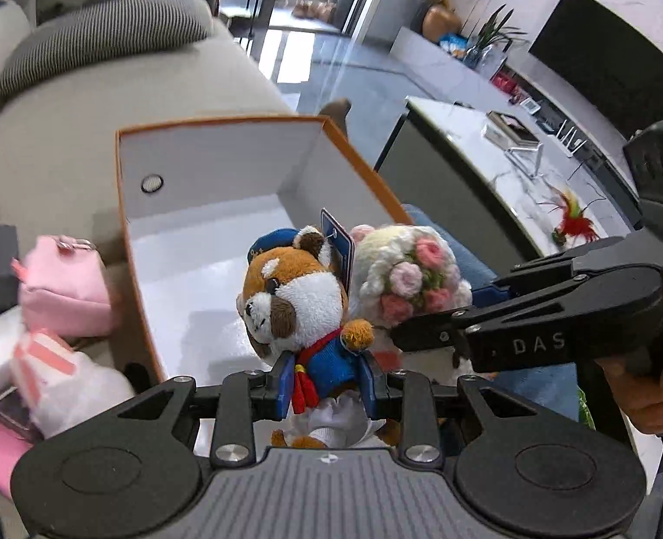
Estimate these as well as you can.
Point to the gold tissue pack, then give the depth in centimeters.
Not in this picture.
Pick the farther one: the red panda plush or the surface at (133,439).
red panda plush
